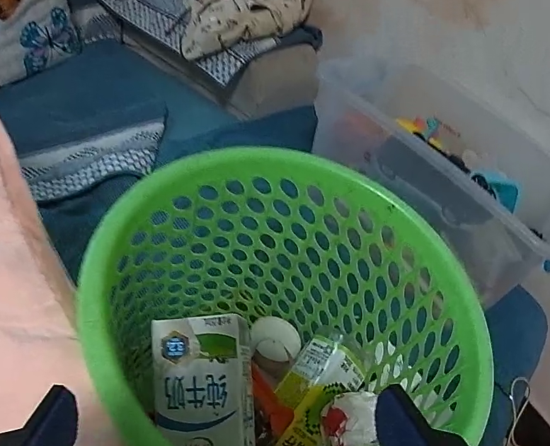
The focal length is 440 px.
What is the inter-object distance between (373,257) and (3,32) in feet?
3.294

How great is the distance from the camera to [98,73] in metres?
0.995

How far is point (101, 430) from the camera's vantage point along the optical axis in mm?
171

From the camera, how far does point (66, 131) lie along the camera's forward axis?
0.804 meters

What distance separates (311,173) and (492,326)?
0.537 metres

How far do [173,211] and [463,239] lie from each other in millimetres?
431

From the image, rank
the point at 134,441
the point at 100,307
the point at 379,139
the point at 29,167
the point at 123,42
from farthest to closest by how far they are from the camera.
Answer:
the point at 123,42 → the point at 29,167 → the point at 379,139 → the point at 100,307 → the point at 134,441

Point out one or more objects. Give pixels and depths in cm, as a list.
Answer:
- green perforated basket (282, 247): 39.5 cm
- yellow wrapper (313, 395): 32.9 cm
- white milk carton (204, 391): 27.9 cm
- crumpled white wad (349, 420): 29.6 cm

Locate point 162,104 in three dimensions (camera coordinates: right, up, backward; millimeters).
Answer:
(-237, 262, -900)

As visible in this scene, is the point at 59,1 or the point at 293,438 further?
the point at 59,1

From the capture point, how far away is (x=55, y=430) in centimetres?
8.3

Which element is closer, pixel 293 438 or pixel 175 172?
pixel 175 172

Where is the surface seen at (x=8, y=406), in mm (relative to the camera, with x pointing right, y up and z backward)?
(-127, -87, -167)

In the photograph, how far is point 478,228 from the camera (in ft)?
1.792

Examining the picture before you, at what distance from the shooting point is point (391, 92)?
2.623 ft

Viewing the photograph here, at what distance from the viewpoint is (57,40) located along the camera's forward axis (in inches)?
38.50

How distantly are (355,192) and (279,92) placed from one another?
2.115 feet

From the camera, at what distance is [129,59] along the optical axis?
3.533 ft
